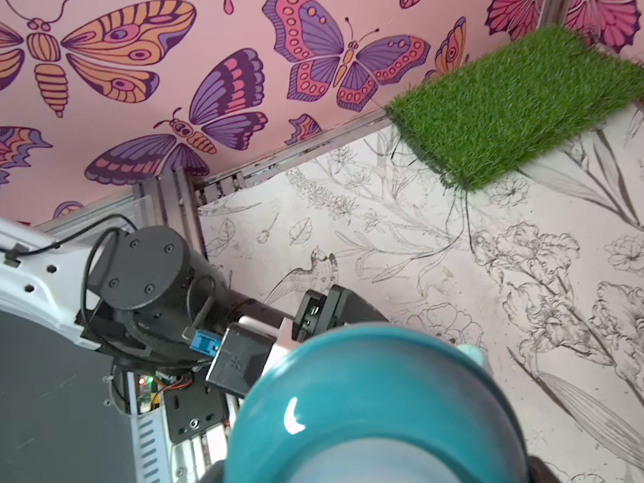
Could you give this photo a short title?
Robot arm beside butterflies and grass

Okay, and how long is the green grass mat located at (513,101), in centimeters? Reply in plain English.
It measures roughly 34.2 cm.

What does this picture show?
A dark robot arm and a shiny teal rounded object sit over a white floral-patterned surface, with a patch of artificial grass and a pink butterfly-print backdrop behind them.

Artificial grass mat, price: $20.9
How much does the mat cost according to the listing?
$20.9

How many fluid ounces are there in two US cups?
Two US cups hold 16 US fluid ounces.

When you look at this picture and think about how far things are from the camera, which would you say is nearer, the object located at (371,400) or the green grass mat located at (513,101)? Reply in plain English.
Should be the object located at (371,400).

